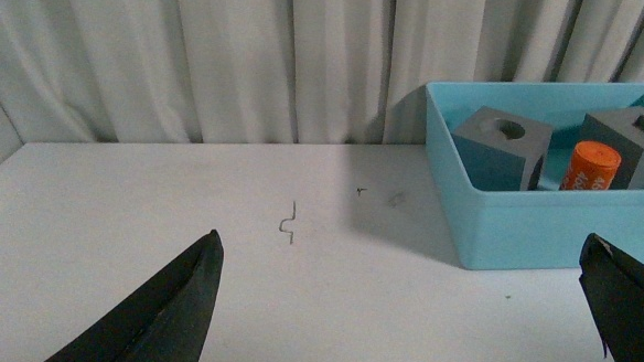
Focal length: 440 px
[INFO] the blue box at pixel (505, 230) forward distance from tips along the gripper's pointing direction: 0.231 metres
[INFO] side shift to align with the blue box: 0.131 metres to the right
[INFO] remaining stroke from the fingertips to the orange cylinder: 0.289 metres
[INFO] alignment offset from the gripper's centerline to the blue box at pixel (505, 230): 0.131 metres to the right, 0.198 metres down
